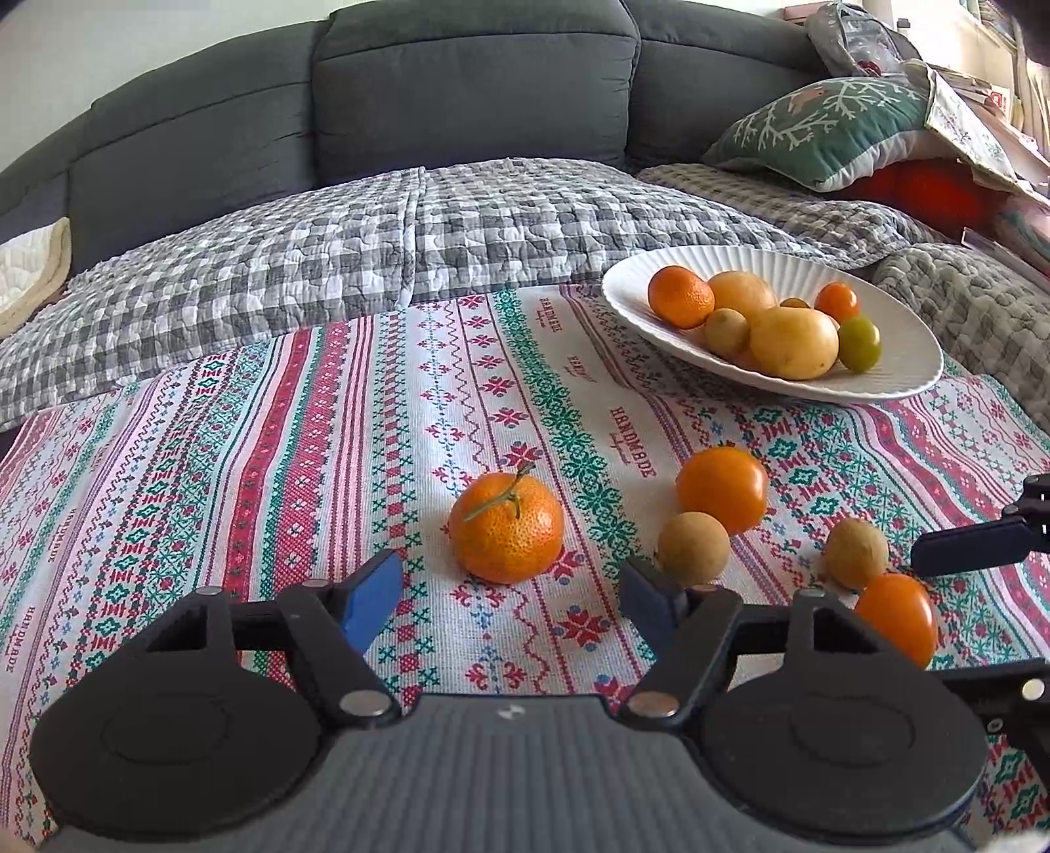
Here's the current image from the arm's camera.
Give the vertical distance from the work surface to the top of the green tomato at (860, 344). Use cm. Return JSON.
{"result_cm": 4.7}
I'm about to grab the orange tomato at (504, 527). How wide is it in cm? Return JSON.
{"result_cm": 3.8}
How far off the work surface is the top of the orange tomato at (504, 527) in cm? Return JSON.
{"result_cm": 3.0}
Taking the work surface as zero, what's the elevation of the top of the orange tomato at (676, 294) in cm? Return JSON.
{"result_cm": 5.2}
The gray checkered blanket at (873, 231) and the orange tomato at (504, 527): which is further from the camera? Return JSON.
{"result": "gray checkered blanket"}
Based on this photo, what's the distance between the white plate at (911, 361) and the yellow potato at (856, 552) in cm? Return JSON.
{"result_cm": 15.0}
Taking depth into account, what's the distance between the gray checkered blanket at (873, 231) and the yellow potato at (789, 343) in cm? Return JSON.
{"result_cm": 29.4}
